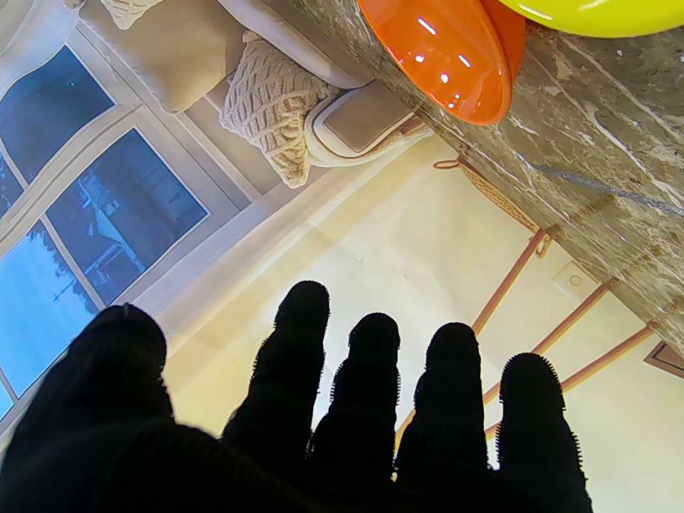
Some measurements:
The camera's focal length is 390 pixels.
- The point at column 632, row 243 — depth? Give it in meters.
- Its depth is about 0.343 meters.
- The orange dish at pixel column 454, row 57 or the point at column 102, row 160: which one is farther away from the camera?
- The point at column 102, row 160 lies farther out.
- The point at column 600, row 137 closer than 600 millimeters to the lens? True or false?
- true
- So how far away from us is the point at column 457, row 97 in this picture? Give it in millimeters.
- It's about 279 millimeters away.
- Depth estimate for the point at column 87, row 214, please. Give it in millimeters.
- Roughly 592 millimeters.
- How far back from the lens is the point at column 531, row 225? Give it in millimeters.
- Close to 503 millimeters.
